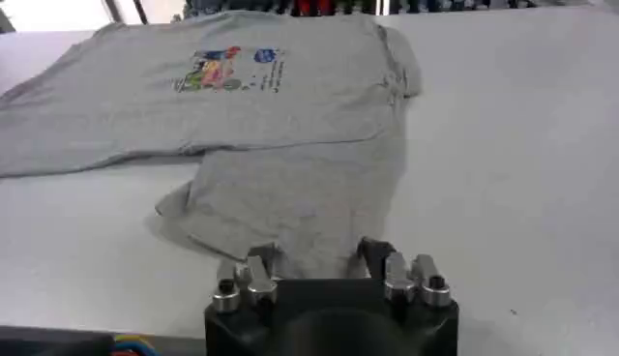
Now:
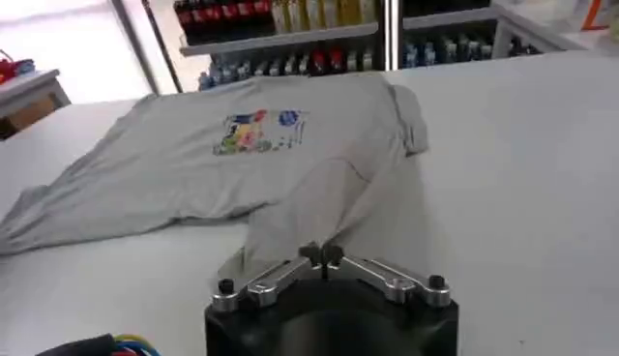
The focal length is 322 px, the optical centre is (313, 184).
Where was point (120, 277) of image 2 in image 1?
[49, 218]
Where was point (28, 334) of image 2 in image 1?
out of view
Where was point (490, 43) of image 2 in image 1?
[489, 3]
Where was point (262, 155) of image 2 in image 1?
[230, 94]
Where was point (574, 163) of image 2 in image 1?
[576, 119]
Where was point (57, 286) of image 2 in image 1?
out of view
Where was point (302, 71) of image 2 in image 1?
[287, 19]
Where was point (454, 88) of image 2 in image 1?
[450, 36]
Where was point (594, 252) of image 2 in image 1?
[593, 213]
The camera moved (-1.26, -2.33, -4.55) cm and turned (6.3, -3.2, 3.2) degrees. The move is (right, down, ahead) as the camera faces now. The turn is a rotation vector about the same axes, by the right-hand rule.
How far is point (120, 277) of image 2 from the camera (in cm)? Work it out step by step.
In image 1: (49, 218)
Lens distortion: small
With the camera's turn undone = (49, 218) rotated by (-6.3, 3.2, -3.2) degrees = (76, 266)
Parallax in x = 76 − 120 = -44 px
Pixels from centre = 76 − 313 = -237 px
Depth = (focal length × move right − pixels from centre × move ahead) / parallax = (322 × (-1.26) − (-237) × (-4.55)) / (-44) = (-405.72 − 1078.35) / (-44) = -1484.07 / (-44) = 33.7 cm
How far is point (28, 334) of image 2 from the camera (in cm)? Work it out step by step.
In image 1: out of view, so can't triangulate
Estimated depth ≈ 29.2 cm
